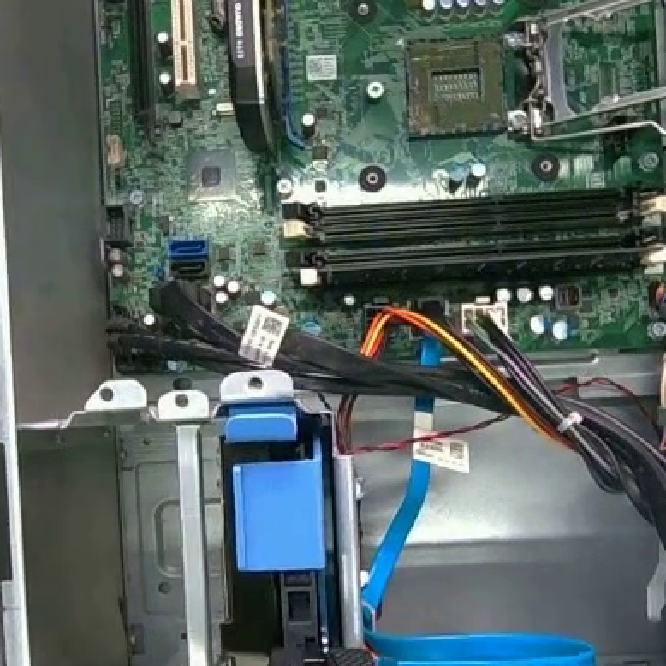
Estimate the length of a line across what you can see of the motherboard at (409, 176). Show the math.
Real span ~ 24.5 cm
Edges: (105, 176), (663, 176)
Span in pixels = 663 - 105 = 558 px
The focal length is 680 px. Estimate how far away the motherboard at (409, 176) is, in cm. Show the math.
Depth = focal length * real span / span in pixels = 680 * 24.5 / 558 = 29.9 cm
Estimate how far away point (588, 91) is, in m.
0.290
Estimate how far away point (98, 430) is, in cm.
29.4
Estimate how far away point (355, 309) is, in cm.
29.5
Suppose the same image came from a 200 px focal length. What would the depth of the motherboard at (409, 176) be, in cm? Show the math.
Depth = focal length * real span / span in pixels = 200 * 24.5 / 558 = 8.8 cm
